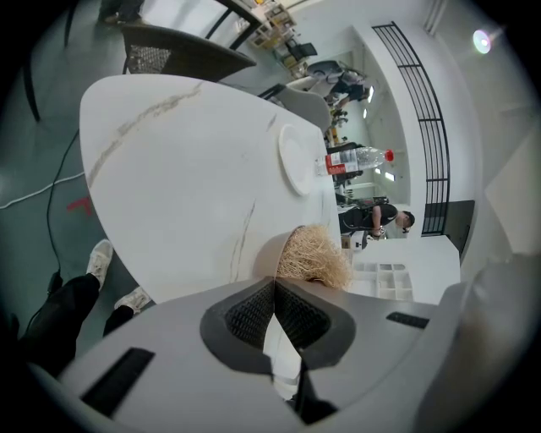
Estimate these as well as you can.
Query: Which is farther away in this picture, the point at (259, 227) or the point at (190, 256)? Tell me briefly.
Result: I'd go with the point at (259, 227).
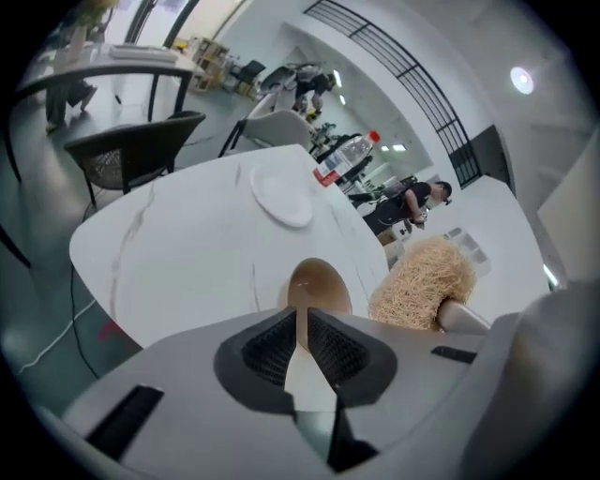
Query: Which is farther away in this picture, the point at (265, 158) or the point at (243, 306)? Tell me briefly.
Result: I'd go with the point at (265, 158).
